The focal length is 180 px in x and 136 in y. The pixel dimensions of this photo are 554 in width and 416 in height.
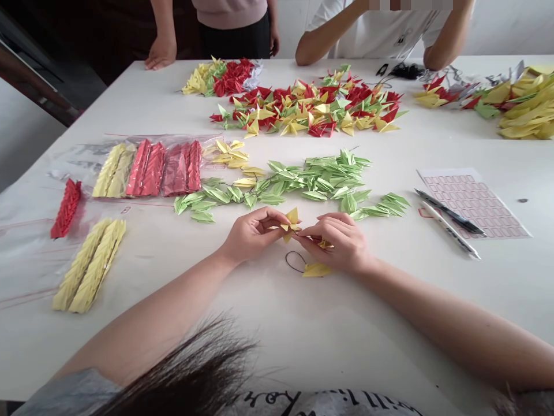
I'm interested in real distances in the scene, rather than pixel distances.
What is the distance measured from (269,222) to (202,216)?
4.98 inches

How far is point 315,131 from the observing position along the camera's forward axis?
469 mm

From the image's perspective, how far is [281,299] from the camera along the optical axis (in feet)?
0.874

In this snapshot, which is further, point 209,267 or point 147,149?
point 147,149

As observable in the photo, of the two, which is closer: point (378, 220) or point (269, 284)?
point (269, 284)

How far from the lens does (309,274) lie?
28.3 cm

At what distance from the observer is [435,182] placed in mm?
406

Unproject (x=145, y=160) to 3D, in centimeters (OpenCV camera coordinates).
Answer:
(-27.5, -13.2, 35.8)

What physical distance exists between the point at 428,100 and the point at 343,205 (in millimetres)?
540

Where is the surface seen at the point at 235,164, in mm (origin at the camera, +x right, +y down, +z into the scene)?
(-92, -127, 394)

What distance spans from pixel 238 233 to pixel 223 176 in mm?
182

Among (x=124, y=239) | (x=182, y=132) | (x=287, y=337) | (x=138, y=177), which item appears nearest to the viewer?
(x=287, y=337)

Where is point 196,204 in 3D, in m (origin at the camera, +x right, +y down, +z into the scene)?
(-0.154, -0.010, 0.338)

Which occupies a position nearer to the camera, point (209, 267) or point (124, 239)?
point (209, 267)

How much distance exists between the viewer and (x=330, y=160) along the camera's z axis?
372 millimetres

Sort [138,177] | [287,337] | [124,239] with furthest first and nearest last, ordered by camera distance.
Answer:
[138,177] > [124,239] > [287,337]

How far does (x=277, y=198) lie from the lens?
0.326 m

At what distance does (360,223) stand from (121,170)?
49.6cm

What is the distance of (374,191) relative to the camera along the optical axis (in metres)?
0.377

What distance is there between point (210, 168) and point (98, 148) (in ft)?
0.883

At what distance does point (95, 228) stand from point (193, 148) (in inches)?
10.73

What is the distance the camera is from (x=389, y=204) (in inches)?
13.93

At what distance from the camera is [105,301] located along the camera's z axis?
0.255 metres
